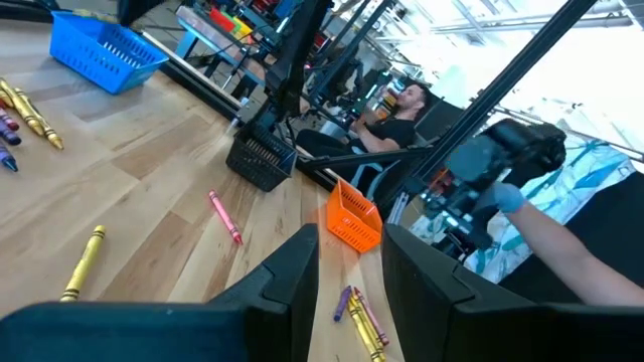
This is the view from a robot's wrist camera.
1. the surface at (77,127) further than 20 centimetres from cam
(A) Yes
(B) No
A
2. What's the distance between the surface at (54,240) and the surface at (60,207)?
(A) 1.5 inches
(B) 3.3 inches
A
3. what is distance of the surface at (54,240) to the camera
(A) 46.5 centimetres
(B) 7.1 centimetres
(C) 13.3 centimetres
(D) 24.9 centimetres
D
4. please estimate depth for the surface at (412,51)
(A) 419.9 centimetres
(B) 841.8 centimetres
A
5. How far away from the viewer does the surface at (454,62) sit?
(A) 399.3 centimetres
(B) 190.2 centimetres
A
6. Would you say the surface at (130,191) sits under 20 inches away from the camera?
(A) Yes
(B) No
A
